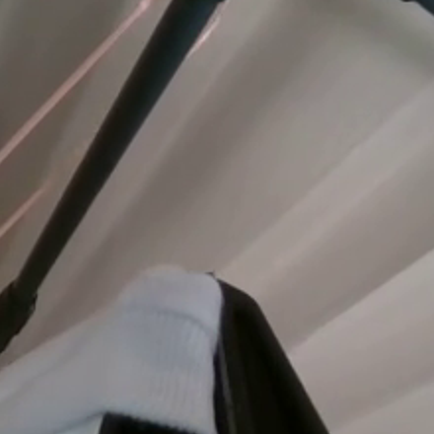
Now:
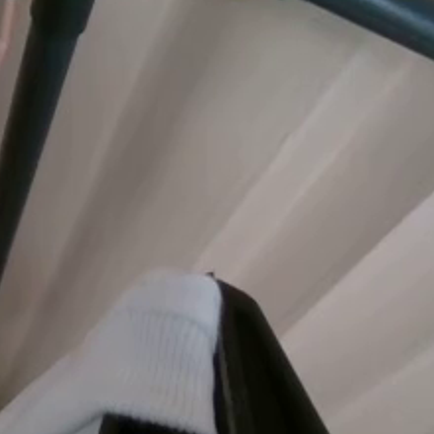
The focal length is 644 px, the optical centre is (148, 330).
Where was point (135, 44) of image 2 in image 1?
[231, 36]
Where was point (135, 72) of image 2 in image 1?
[225, 62]
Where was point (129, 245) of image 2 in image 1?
[181, 226]
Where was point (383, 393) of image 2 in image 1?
[389, 417]
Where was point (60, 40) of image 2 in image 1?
[204, 1]
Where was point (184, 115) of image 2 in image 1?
[262, 110]
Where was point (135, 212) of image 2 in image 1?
[194, 194]
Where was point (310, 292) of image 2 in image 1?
[341, 303]
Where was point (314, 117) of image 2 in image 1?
[382, 133]
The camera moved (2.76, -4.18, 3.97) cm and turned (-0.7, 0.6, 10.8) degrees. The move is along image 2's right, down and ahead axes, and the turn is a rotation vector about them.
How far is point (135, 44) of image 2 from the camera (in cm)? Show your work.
Same point in image 1: (231, 36)
Lens distortion: small
Without the rotation = (231, 36) rotated by (0.7, -0.6, -10.8) degrees = (167, 17)
Shift in x = 167 - 135 = 32 px
Pixels from centre = 167 - 148 = 19 px
Depth = (focal length * move right - pixels from centre * move ahead) / shift = (644 * 2.76 - 19 * 3.97) / 32 = (1777.44 - 75.43) / 32 = 1702.01 / 32 = 53.2 cm
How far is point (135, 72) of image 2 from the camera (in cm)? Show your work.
Same point in image 1: (225, 62)
Lens distortion: small
Without the rotation = (225, 62) rotated by (0.7, -0.6, -10.8) degrees = (166, 44)
Shift in x = 166 - 135 = 31 px
Pixels from centre = 166 - 148 = 18 px
Depth = (focal length * move right - pixels from centre * move ahead) / shift = (644 * 2.76 - 18 * 3.97) / 31 = (1777.44 - 71.46) / 31 = 1705.98 / 31 = 55.0 cm
